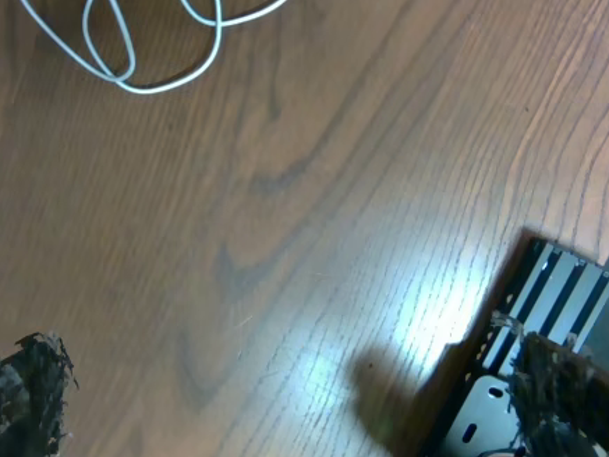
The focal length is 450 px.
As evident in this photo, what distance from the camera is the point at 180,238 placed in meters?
0.33

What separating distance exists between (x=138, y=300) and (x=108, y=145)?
0.12 m

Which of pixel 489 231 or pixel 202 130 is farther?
pixel 489 231

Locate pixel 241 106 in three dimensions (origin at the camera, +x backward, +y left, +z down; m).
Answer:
(-0.320, 0.045, -0.087)

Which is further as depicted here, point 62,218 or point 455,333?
point 455,333

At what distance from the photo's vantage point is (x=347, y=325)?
0.35 meters

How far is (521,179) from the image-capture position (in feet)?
1.11

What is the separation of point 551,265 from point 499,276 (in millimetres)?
36

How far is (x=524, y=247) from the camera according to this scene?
34.5 cm

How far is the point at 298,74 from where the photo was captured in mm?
319

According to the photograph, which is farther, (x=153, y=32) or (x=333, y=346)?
(x=333, y=346)

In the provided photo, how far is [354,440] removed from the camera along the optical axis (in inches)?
14.11

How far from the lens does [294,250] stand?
1.102 feet

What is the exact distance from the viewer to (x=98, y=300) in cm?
33.3

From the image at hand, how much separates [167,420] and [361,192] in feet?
0.75

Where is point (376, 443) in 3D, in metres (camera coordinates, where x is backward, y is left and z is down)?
(-0.360, -0.056, 0.168)

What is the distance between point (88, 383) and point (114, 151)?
0.18 metres

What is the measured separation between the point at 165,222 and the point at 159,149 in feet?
0.17

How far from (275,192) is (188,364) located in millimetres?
147

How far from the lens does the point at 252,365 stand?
346 mm

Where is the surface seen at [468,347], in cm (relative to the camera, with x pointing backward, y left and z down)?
(-35.3, -12.4, 9.0)
